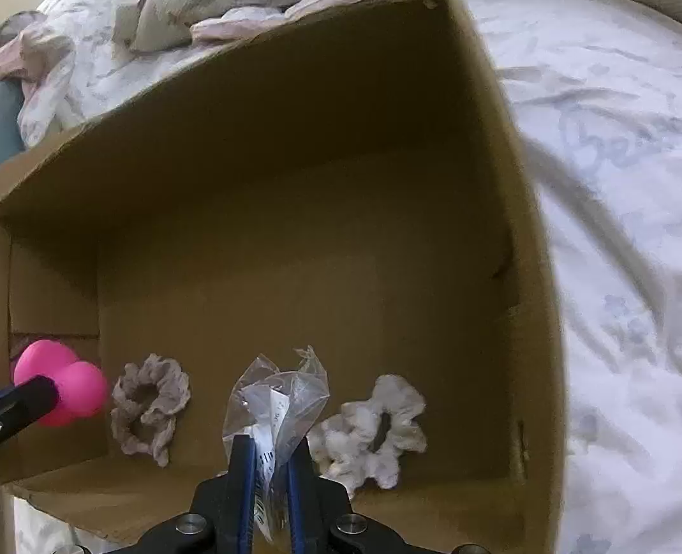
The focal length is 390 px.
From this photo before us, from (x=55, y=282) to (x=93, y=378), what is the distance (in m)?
0.117

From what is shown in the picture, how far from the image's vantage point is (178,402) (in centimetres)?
21.7

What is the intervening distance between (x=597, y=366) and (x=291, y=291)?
16.9 centimetres

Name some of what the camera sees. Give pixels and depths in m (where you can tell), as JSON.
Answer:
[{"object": "open cardboard box", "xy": [528, 240], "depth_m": 0.094}, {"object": "white floral sheet", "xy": [657, 291]}, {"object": "clear plastic bag", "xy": [281, 404]}]

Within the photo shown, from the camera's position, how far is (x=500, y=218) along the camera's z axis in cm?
13.6

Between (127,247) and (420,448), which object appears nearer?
(420,448)

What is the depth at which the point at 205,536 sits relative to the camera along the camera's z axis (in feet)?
0.209

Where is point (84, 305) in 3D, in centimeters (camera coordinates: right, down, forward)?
(-19.0, 1.5, 24.9)

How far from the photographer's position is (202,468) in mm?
203

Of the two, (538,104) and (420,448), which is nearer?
(420,448)

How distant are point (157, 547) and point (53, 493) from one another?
0.166 m

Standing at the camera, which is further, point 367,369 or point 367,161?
point 367,161

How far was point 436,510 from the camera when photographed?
0.446ft

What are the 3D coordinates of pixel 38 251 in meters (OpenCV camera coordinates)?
(-0.206, -0.028, 0.214)

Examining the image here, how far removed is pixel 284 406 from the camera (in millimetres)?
122

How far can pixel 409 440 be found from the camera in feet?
0.541

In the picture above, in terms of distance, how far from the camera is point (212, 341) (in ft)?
0.731

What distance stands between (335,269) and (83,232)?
0.638 feet
